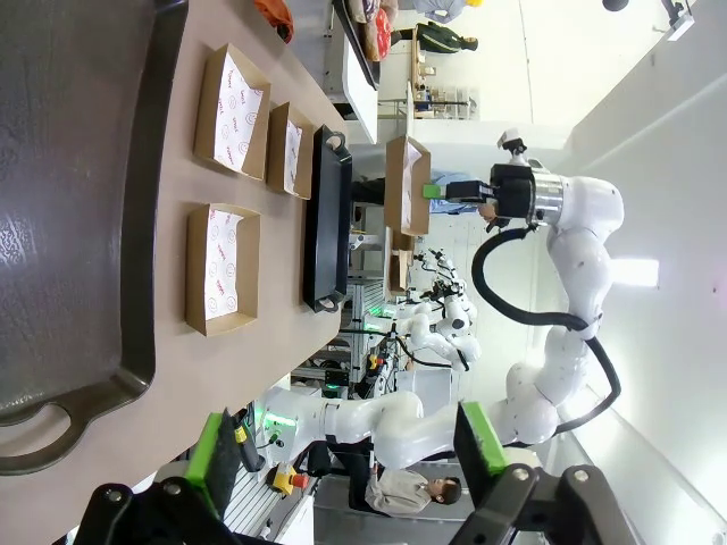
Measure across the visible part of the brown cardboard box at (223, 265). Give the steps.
Physical size ≈ 15.7 cm
Edges: (223, 204), (223, 333)
Size in the image = 333 − 204 = 129 px
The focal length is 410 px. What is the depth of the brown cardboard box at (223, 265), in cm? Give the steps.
Depth = focal length × physical size / size in the image = 410 × 15.7 / 129 = 49.9 cm
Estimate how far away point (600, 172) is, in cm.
338.3
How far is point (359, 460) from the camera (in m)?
2.794
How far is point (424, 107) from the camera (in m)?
4.543
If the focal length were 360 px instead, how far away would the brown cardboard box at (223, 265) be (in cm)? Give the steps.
Depth = focal length × physical size / size in the image = 360 × 15.7 / 129 = 43.8 cm
